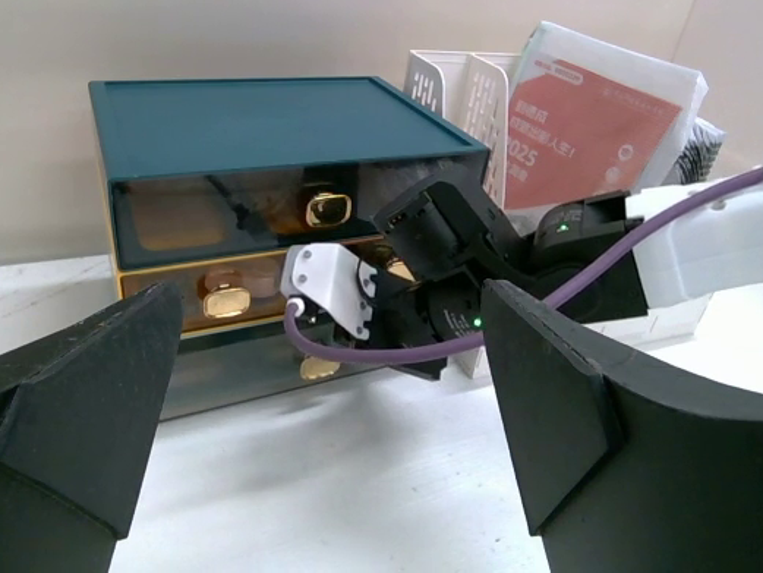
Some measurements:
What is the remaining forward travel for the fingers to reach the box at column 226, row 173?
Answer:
21.7 centimeters.
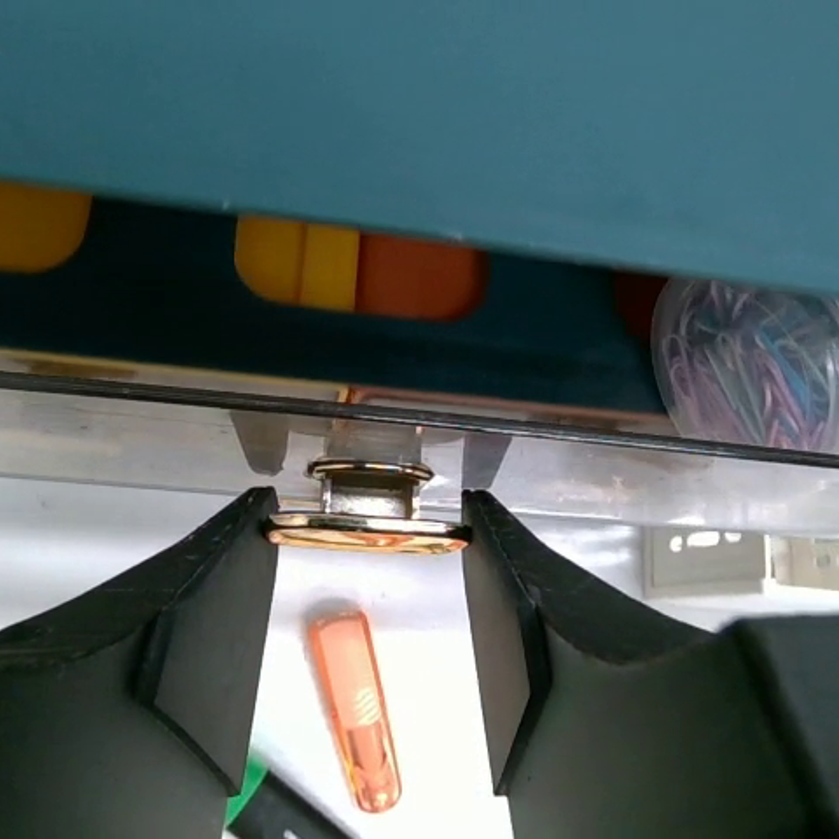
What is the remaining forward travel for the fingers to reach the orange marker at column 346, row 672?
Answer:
2.4 centimeters.
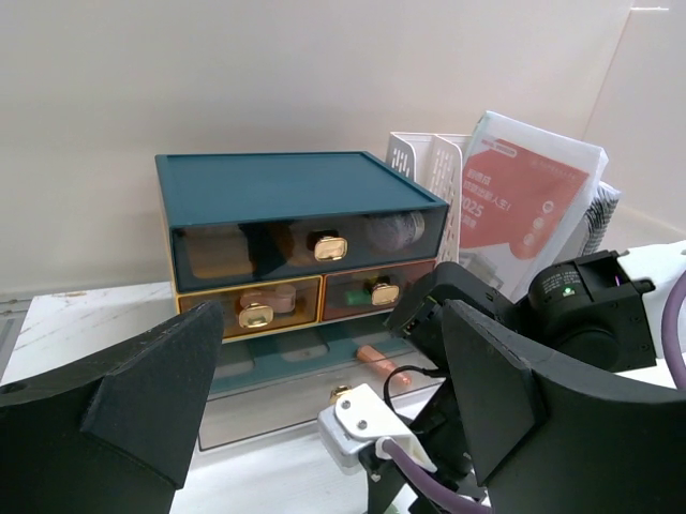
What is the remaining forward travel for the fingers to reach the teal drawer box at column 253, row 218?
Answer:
21.9 centimeters.
